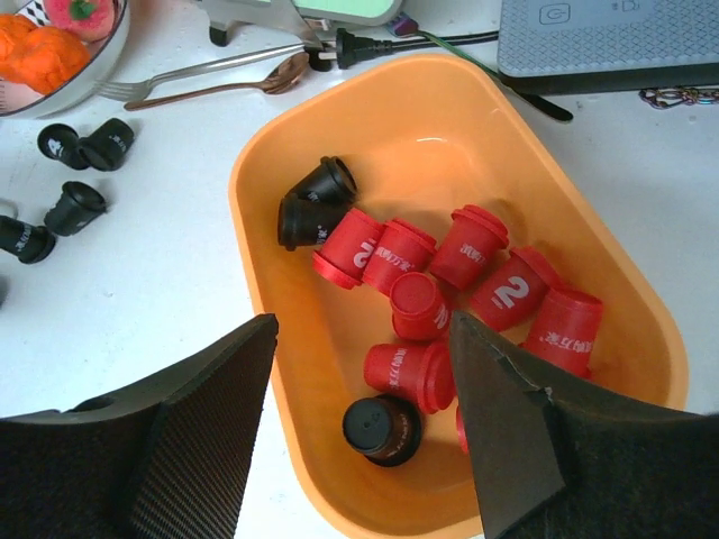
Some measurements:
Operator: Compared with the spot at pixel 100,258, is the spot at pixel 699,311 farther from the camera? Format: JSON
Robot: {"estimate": false}
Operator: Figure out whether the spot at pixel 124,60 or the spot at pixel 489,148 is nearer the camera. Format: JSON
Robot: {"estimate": "spot at pixel 489,148"}
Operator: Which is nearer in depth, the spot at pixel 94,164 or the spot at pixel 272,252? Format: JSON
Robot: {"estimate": "spot at pixel 272,252"}
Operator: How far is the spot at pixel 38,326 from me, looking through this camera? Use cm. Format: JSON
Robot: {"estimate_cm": 35.4}
